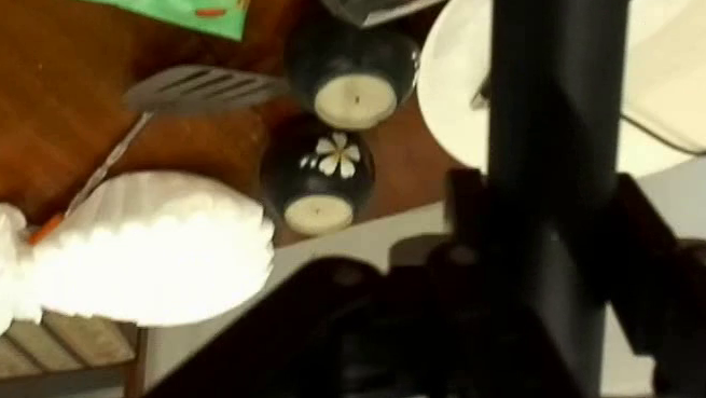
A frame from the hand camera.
spatial distance pixel 61,39 to the slotted spatula @ 204,88 - 76mm
camera range to the slotted spatula @ 204,88 - 414mm
estimated depth of pixel 452,121 - 441mm
pixel 47,297 distance from lens - 503mm
